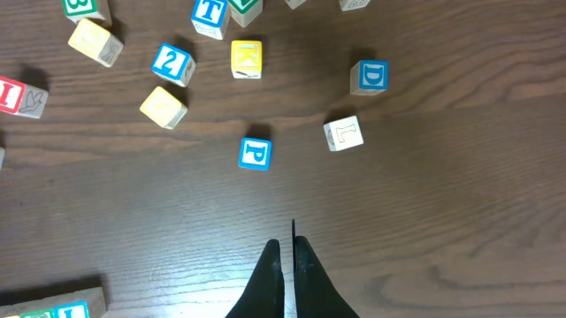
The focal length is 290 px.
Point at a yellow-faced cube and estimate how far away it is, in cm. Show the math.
Position in the image: (246, 52)
Edges: (246, 41), (246, 78)
Size in the image = 78 − 41 = 37 px
Real size ≈ 3.6 cm
Depth = focal length × real size / size in the image = 290 × 3.6 / 37 = 28.2 cm
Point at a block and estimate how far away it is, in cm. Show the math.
Position in the image: (93, 41)
Edges: (88, 56), (104, 29)
Size in the image = √((104 − 88)² + (56 − 29)²) = 31 px
Real size ≈ 3.1 cm
Depth = focal length × real size / size in the image = 290 × 3.1 / 31 = 29.0 cm
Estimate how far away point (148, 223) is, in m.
0.309
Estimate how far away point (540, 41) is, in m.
0.352
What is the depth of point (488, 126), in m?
0.345
